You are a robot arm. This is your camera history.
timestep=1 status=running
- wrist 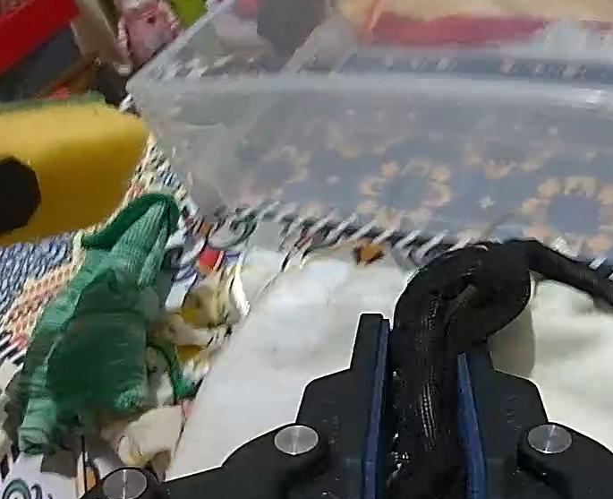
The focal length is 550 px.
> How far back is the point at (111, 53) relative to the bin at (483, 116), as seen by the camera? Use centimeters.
155.2 cm
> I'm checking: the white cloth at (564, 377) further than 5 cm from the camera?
Yes
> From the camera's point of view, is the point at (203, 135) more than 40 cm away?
No
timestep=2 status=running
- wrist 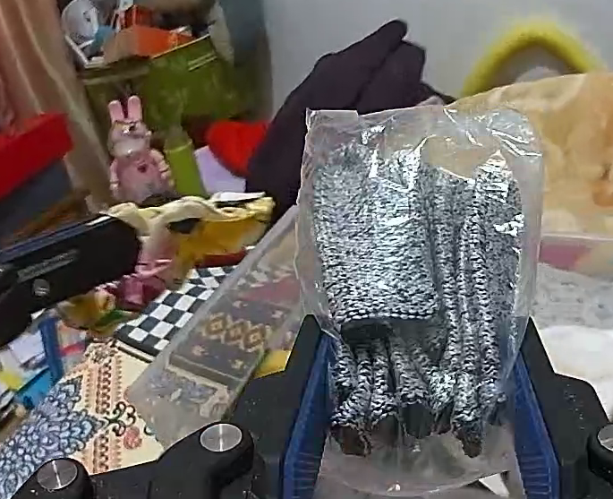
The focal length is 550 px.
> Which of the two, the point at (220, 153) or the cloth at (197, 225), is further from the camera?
The point at (220, 153)
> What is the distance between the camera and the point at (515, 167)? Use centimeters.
11.4 cm
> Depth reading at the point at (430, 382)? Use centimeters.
10.4 cm
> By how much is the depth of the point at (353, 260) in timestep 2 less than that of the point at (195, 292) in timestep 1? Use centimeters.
11.0 cm
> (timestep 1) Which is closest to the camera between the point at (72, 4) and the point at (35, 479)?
The point at (35, 479)
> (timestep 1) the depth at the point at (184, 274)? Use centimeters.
24.2 cm
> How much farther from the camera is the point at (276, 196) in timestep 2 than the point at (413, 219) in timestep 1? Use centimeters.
73.0 cm
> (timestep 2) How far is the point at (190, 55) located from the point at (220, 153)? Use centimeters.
56.6 cm
